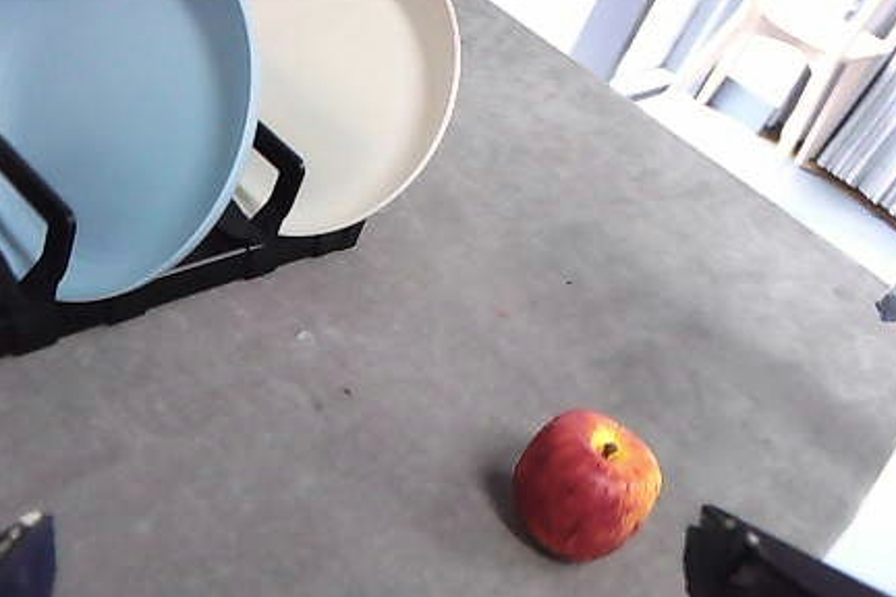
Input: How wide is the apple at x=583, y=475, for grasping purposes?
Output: about 7.6 centimetres
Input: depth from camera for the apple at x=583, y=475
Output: about 46.7 centimetres
